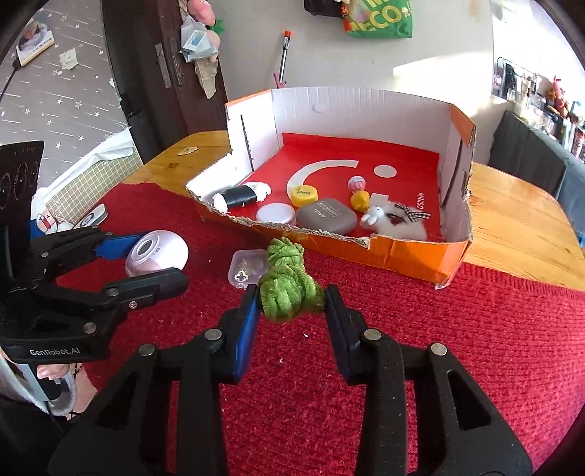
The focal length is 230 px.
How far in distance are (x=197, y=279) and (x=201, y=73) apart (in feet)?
4.011

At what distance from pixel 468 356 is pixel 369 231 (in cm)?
13.8

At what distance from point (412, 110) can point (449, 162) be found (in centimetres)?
8.7

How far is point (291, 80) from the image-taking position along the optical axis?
3.474 feet

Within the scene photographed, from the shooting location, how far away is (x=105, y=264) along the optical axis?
7.85 inches

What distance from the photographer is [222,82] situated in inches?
43.79

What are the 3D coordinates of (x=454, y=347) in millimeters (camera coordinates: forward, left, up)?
(114, -115, -77)

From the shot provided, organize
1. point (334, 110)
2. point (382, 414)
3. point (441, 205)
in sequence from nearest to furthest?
1. point (382, 414)
2. point (441, 205)
3. point (334, 110)

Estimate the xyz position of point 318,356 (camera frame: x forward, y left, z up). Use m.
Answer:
(0.131, -0.018, -0.076)

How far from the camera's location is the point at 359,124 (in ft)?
0.932

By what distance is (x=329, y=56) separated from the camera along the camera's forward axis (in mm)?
874

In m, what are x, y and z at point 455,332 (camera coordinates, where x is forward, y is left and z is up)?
(0.121, -0.120, -0.068)

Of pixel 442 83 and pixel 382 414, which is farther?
pixel 442 83

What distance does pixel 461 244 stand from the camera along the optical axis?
0.378ft

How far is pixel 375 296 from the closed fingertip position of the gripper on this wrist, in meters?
0.068

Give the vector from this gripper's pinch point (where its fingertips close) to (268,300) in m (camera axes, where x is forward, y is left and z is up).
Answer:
(-0.024, 0.011, 0.007)

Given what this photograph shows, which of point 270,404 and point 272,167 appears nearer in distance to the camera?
point 270,404

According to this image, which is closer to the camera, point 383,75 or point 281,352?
point 281,352

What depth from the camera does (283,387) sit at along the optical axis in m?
0.119

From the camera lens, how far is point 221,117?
1247mm

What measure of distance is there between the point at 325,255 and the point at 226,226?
0.111 metres

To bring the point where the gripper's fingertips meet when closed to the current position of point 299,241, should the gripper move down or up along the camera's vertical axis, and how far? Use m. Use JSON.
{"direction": "up", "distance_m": 0.033}

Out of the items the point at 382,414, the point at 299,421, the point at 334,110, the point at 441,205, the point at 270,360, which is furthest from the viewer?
the point at 334,110

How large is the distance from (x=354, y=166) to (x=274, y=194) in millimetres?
120

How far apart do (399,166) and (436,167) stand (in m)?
0.056

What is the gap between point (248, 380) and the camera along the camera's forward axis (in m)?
0.123

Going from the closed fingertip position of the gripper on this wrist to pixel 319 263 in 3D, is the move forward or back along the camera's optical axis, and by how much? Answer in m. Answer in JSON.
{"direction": "forward", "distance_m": 0.054}
